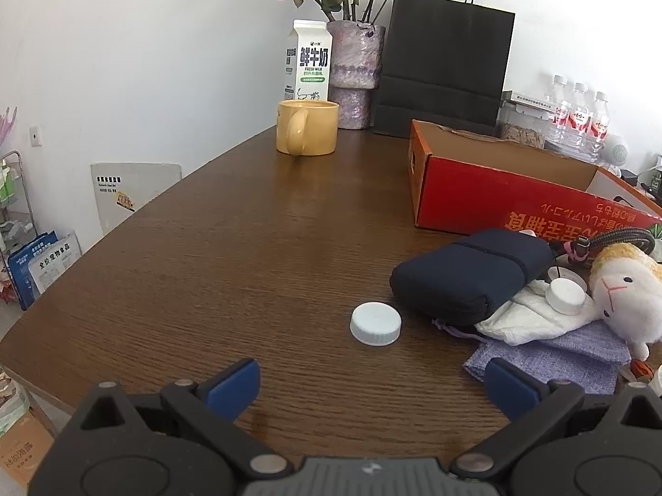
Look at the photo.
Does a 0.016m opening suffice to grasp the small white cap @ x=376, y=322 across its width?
No.
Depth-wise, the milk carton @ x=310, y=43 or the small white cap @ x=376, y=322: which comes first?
The small white cap.
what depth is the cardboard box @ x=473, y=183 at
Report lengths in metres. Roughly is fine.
0.30m.
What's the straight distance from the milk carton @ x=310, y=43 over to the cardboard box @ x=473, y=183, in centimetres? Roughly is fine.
49cm.
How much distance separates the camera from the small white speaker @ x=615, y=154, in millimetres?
690mm.
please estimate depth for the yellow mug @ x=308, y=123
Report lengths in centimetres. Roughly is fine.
46cm.
